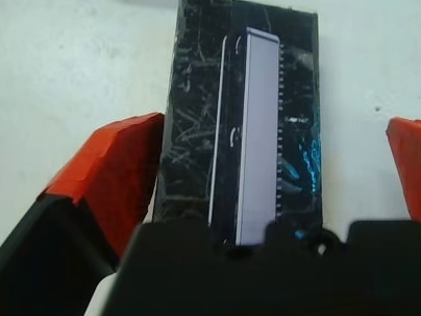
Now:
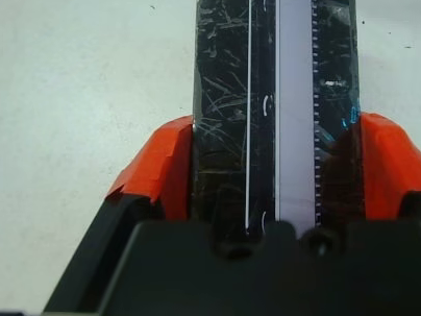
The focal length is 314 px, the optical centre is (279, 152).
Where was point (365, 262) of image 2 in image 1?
on the gripper
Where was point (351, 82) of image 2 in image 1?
moved
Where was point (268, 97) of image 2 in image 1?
moved
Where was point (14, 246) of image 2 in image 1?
out of view
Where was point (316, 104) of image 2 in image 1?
moved
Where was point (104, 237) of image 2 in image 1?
on the gripper
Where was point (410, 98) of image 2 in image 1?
out of view
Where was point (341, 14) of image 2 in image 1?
moved
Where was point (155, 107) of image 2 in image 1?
out of view
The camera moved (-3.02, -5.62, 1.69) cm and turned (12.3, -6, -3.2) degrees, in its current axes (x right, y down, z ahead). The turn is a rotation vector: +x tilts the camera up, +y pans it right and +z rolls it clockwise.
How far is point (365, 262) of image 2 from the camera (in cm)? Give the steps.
Same point in image 1: it moves with the camera, so can't triangulate
Depth ≈ 5.4 cm
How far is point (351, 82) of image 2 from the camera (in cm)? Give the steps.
Same point in image 1: it moved, so can't triangulate
Depth ≈ 12.0 cm
